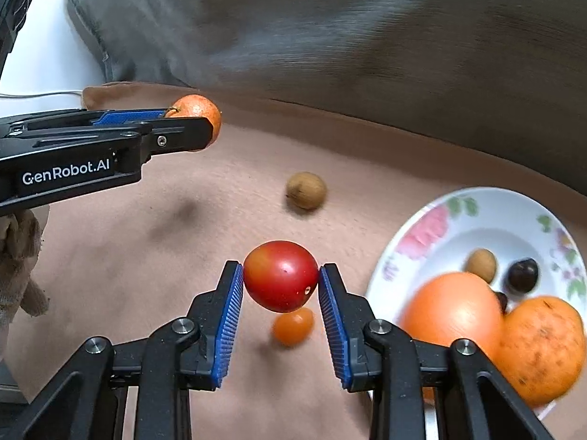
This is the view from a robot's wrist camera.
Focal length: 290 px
What's the range from the camera to the flowered white plate in millimetres? Roughly is fine. 161
Can you estimate how wide the red tomato at pixel column 279, row 270 actually is in millimetres? Roughly is fine. 30
Which has the larger distance to the camera, the red tomato at pixel column 279, row 270 or the small orange fruit at pixel column 189, row 106? small orange fruit
